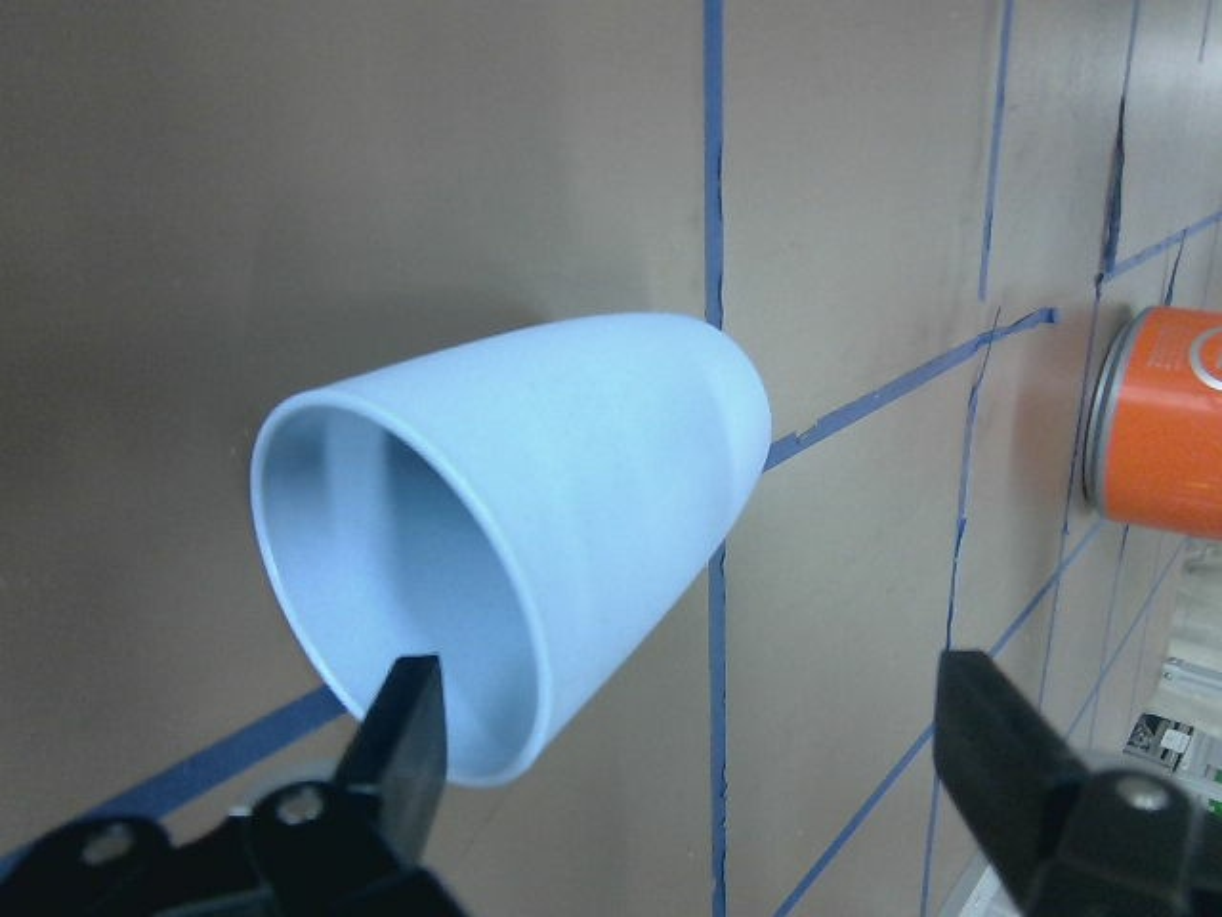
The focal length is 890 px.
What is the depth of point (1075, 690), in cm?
88.5
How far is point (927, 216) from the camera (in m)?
0.403
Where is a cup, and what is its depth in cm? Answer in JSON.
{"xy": [499, 505], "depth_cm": 14.1}
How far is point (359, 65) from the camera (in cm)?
18.6
